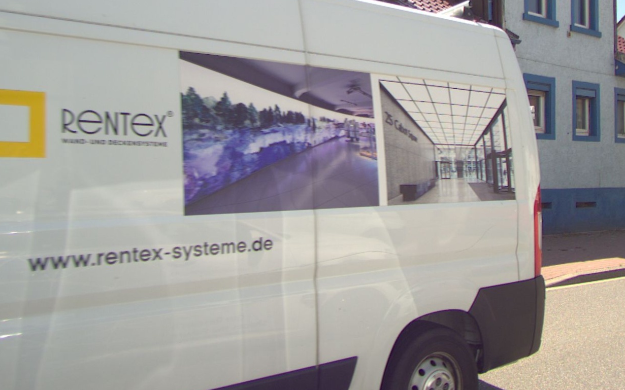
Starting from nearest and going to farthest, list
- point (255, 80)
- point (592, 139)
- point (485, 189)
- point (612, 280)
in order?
point (255, 80), point (485, 189), point (612, 280), point (592, 139)

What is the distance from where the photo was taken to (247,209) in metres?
2.17

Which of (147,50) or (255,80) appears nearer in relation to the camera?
(147,50)

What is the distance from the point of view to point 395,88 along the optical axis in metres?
2.65

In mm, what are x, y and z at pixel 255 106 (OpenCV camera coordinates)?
(-258, -383, 2233)

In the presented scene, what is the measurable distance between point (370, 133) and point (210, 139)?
866mm

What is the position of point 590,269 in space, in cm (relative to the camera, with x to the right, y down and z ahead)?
(437, 112, 804)

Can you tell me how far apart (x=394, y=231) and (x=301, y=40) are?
3.41ft

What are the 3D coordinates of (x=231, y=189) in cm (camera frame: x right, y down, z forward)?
(-35, -2, 212)

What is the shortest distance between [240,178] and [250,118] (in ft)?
0.87

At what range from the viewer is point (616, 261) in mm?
8570

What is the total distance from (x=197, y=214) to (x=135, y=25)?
772 millimetres

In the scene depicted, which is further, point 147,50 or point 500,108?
point 500,108

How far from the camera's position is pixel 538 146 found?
3246 millimetres

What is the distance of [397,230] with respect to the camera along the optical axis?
261 cm

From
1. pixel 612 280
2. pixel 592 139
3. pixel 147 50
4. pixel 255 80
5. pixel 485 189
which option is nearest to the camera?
pixel 147 50

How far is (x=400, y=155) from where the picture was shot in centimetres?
265

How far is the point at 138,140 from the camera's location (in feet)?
6.38

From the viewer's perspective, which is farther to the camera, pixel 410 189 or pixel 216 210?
pixel 410 189

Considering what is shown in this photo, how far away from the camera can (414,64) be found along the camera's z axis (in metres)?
2.74

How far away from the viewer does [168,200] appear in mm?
1991

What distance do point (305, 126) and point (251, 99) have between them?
288mm

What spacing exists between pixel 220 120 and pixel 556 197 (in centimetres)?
236
